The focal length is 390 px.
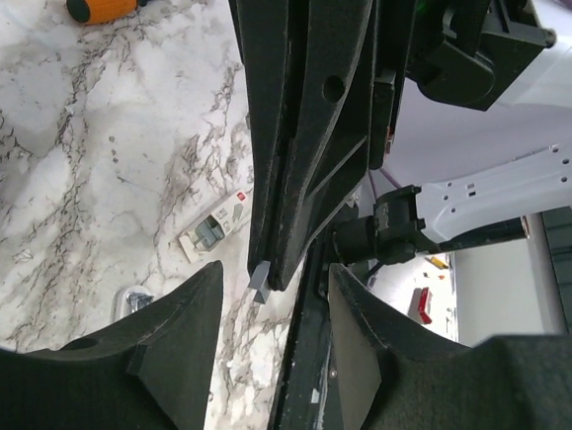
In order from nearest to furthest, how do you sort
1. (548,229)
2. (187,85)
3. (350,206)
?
(187,85) < (350,206) < (548,229)

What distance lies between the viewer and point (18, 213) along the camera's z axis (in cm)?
26.4

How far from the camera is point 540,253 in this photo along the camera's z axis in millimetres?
2281

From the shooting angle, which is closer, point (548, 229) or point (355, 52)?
point (355, 52)

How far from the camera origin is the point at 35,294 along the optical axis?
260mm

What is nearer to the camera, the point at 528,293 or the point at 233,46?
the point at 233,46

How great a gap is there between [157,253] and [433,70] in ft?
0.849

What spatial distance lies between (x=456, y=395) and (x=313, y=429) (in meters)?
0.461

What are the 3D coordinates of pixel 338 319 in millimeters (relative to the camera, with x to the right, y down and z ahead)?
(16, 32, 117)

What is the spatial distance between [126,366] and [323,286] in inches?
18.47

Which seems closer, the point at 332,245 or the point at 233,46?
the point at 233,46

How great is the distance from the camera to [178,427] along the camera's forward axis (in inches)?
3.50

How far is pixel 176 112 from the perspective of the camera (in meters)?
0.400

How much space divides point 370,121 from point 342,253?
39.5 cm

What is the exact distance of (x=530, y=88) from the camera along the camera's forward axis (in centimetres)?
25.0

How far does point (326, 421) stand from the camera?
0.461 m

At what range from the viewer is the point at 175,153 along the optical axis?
386 millimetres

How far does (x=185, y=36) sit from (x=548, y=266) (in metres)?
2.469

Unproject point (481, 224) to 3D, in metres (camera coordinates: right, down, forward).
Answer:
(0.225, 0.011, 0.439)

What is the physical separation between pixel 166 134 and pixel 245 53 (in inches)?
10.16

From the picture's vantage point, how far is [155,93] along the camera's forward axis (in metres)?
0.385

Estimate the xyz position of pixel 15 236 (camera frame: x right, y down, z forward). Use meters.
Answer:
(-0.181, 0.015, 0.259)

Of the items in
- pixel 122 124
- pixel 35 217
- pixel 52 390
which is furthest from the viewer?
pixel 122 124
